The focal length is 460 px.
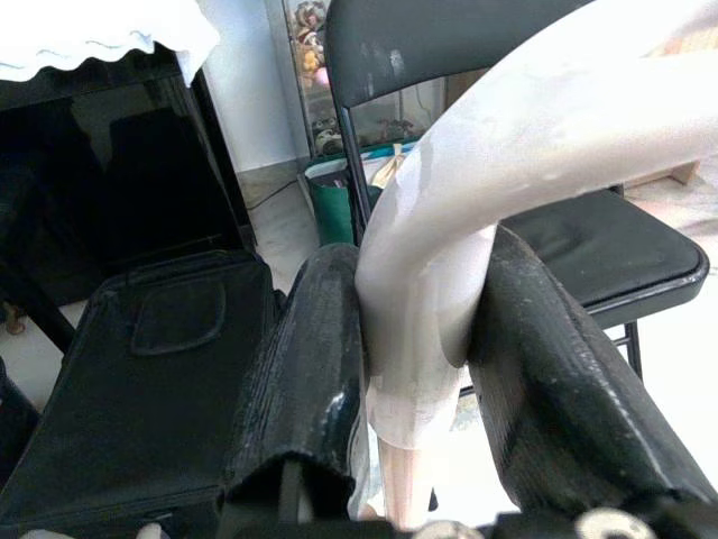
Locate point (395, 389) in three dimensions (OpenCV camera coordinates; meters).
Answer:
(0.007, 0.024, 0.088)

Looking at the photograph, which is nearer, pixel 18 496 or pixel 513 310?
pixel 513 310

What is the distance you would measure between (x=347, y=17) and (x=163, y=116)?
1.761ft

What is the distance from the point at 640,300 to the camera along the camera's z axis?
561 millimetres

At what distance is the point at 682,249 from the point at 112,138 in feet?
3.452

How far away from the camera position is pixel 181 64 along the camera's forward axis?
25.66 inches

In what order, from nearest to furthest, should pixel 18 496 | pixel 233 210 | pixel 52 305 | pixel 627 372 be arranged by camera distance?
pixel 627 372
pixel 18 496
pixel 52 305
pixel 233 210

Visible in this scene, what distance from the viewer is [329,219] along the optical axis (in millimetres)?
1066

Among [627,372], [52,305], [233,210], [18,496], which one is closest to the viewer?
[627,372]

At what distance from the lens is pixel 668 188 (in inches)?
51.27

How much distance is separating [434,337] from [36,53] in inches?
29.64

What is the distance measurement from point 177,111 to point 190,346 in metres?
0.507

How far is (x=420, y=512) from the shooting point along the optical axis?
5.06 inches

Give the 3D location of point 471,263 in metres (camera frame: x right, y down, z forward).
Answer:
(0.016, -0.001, 0.065)

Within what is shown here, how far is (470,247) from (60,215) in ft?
3.931

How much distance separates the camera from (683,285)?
22.39 inches

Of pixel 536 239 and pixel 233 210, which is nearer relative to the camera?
pixel 536 239

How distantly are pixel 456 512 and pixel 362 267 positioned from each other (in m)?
0.811

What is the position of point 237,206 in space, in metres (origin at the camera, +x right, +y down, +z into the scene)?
(-0.303, -0.149, 1.108)

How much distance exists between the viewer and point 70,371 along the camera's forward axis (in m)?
0.783

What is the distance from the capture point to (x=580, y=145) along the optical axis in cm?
6.7

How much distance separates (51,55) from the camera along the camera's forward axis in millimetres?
606
